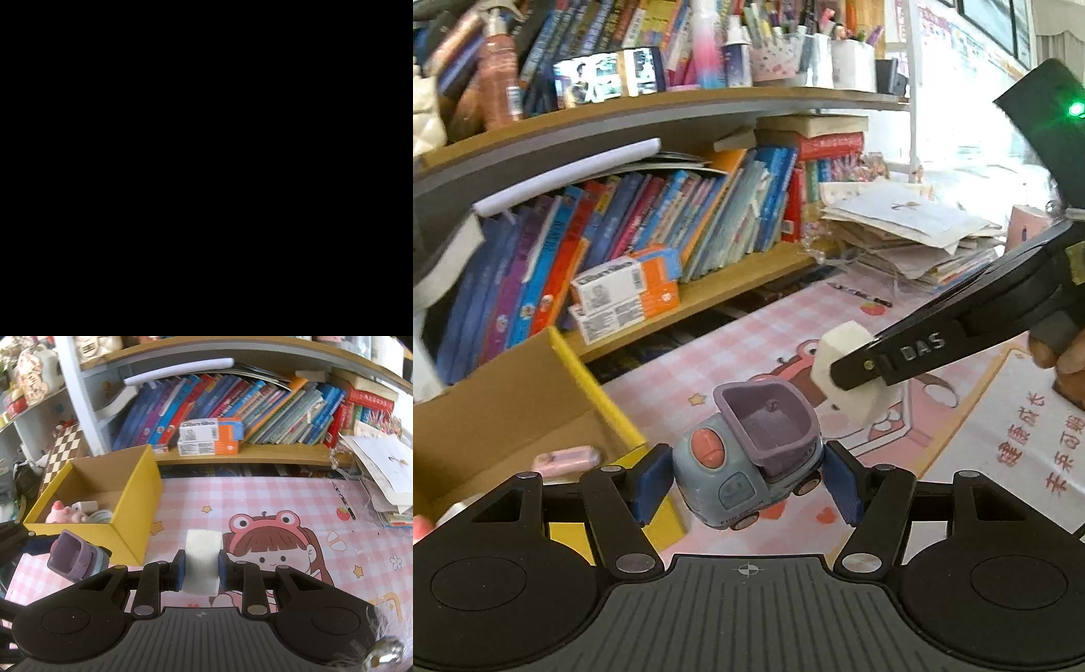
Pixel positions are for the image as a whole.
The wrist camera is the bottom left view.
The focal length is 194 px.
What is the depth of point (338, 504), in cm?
35.6
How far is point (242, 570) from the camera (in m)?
0.10
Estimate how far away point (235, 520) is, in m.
0.36
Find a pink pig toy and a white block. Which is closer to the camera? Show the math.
Pink pig toy: pixel (64, 514), depth ≈ 32.0 cm
White block: pixel (203, 561), depth ≈ 13.6 cm
Depths: 13.6 < 32.0
Closer to the camera: white block
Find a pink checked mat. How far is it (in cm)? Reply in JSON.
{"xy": [284, 501], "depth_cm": 38.1}
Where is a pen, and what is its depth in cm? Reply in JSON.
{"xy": [343, 499], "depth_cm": 35.9}
